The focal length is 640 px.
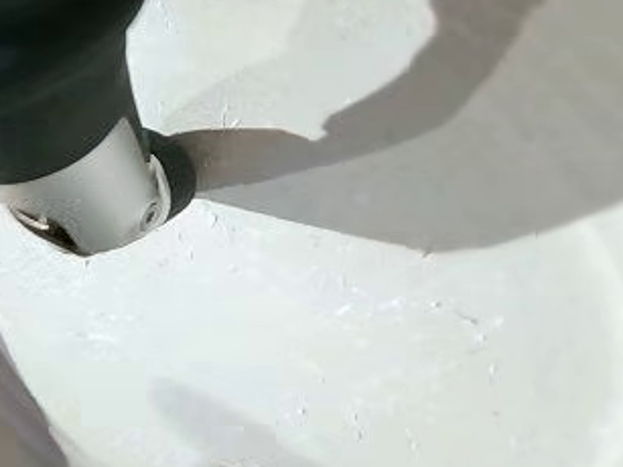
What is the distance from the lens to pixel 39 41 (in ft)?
0.195

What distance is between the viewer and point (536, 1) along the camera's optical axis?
0.085m

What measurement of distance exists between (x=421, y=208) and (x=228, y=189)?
0.134ft

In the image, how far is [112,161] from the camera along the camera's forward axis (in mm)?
90

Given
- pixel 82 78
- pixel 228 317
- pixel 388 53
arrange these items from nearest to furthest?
pixel 82 78 < pixel 388 53 < pixel 228 317

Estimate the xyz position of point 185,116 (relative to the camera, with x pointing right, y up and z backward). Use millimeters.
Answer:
(-26, 24, -130)

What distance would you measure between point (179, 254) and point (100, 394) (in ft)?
0.192

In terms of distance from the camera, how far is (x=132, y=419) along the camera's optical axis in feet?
0.604

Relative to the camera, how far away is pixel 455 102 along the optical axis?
0.109 metres

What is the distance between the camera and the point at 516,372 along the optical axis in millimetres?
147

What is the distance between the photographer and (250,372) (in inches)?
6.37

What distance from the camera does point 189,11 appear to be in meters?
0.111

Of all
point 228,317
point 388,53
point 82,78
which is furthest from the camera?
point 228,317

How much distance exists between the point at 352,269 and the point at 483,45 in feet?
0.210

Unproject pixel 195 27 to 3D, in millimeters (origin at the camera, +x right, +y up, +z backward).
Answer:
(-21, 38, -113)

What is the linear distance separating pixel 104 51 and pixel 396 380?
4.48 inches

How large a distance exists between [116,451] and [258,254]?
0.286 feet

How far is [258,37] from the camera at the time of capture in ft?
0.368

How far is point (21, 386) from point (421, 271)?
11.7 centimetres

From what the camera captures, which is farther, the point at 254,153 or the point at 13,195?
the point at 254,153

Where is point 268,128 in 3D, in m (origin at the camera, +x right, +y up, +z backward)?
(-0.009, 0.022, -0.131)

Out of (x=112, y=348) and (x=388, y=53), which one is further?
(x=112, y=348)

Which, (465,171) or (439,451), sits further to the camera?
(439,451)
